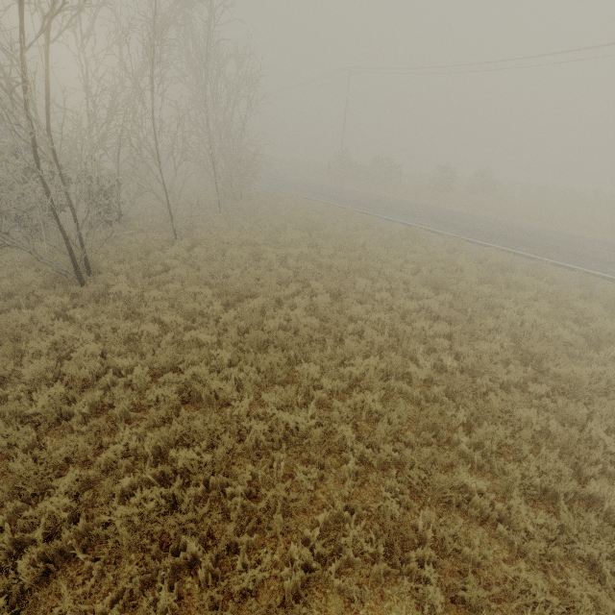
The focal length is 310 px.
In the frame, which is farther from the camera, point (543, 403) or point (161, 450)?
point (543, 403)

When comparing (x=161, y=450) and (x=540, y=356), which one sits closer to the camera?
(x=161, y=450)

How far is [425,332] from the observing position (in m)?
9.01

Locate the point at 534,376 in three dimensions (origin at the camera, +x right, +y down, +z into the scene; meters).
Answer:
(5.29, 1.60, 7.16)

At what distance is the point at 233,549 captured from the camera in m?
4.07

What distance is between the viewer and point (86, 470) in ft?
15.6

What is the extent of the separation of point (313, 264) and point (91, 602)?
11087mm

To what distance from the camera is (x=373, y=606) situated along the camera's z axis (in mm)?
3664

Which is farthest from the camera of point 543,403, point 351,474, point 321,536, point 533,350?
point 533,350

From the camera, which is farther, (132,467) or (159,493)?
(132,467)

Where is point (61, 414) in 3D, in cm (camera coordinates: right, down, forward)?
(-466, 203, 584)

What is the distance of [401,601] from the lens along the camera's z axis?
3.60 m

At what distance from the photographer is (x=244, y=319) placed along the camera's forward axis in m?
8.86

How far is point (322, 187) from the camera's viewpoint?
31.6 m

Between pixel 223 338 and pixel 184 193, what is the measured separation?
879 inches

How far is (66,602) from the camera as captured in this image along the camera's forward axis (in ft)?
11.3

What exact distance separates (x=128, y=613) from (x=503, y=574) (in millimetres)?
4357

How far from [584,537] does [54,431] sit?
847 cm

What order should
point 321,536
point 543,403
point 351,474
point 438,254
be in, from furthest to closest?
point 438,254
point 543,403
point 351,474
point 321,536

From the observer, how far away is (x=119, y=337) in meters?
7.75

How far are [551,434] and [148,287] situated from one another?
35.7ft

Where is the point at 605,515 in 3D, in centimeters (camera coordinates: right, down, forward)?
(446, 311, 460)
